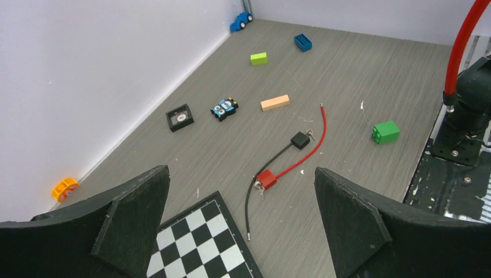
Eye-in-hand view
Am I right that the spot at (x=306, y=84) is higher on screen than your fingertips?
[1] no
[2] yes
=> 2
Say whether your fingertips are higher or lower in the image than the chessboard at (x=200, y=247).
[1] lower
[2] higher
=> 2
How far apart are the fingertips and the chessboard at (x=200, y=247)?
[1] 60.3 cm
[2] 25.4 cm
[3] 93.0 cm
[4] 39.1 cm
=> 4
